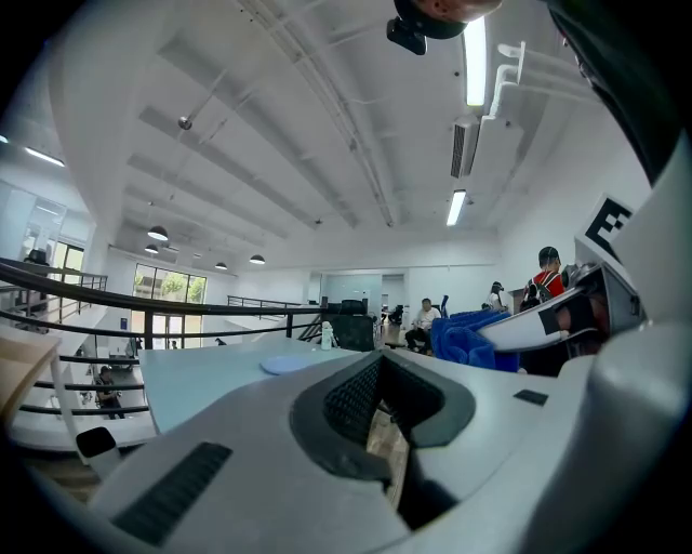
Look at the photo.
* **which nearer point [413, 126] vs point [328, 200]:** point [413, 126]
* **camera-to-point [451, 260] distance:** 3.76m
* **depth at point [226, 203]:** 3.97m
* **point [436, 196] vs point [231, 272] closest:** point [436, 196]
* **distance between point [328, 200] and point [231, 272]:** 5.70m
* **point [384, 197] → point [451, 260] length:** 2.40m
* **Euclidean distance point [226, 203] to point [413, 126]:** 4.96m
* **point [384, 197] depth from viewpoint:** 3.20m
